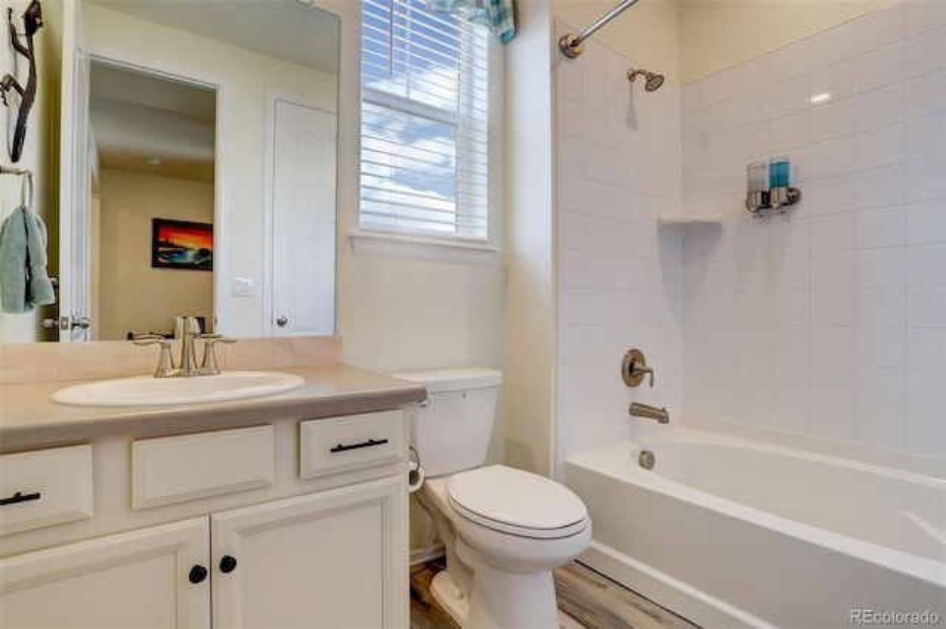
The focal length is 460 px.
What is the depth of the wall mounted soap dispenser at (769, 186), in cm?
196.1
